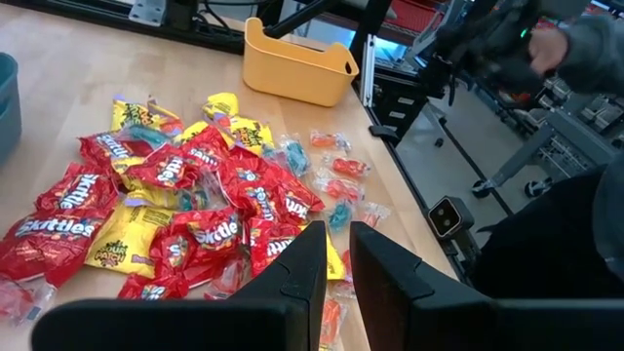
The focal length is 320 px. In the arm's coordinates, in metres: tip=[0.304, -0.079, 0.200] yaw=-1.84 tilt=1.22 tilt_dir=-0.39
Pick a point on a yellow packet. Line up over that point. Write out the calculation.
Yellow packet: at (120, 248)
Going straight down, the gripper lands: below the image
Offset right in the image ~ -0.129 m
Offset up in the image ~ 0.098 m
Image right, in the arm's axes = (cos(yaw), sin(yaw)) = (cos(-1.84), sin(-1.84)) = (-0.266, -0.964)
Image up, in the arm's axes = (-sin(yaw), cos(yaw)) = (0.964, -0.266)
Move = offset right * image right + offset up * image up = -0.129 * (-0.266, -0.964) + 0.098 * (0.964, -0.266) = (0.129, 0.098) m
New position = tip + move = (0.304, -0.079) + (0.129, 0.098) = (0.433, 0.019) m
Distance to move = sqrt(0.129**2 + 0.098**2) = 0.162 m
Lined up before the move (within 0.02 m)? 0.162 >= 0.02, so no
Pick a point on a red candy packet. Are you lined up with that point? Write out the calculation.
Red candy packet: at (85, 190)
Going straight down, the gripper lands: below the image
Offset right in the image ~ -0.179 m
Offset up in the image ~ 0.145 m
Image right, in the arm's axes = (cos(yaw), sin(yaw)) = (cos(-1.84), sin(-1.84)) = (-0.266, -0.964)
Image up, in the arm's axes = (-sin(yaw), cos(yaw)) = (0.964, -0.266)
Move = offset right * image right + offset up * image up = -0.179 * (-0.266, -0.964) + 0.145 * (0.964, -0.266) = (0.187, 0.134) m
New position = tip + move = (0.304, -0.079) + (0.187, 0.134) = (0.491, 0.055) m
Distance to move = sqrt(0.187**2 + 0.134**2) = 0.230 m
Lined up (within 0.02 m)? 0.230 >= 0.02, so no
